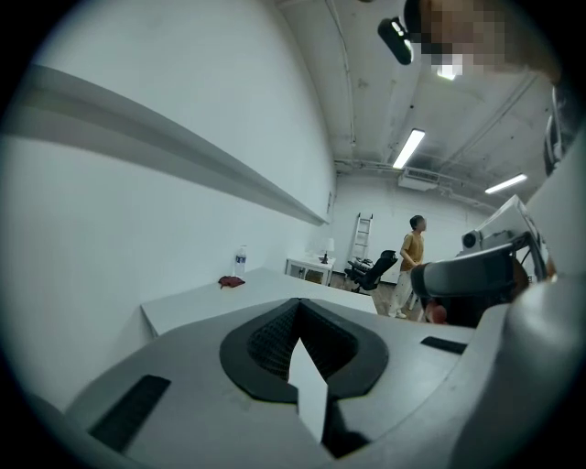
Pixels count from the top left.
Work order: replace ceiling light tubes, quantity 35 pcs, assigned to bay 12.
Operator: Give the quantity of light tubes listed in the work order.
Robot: The work order lists 35 pcs of ceiling light tubes.
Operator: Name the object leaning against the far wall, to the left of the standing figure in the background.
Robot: A ladder
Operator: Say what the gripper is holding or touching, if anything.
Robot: The gripper does not appear to be holding anything.
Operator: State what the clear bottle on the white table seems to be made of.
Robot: The bottle seems to be made of clear plastic.
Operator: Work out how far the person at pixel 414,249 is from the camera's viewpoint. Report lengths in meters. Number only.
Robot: 1.56
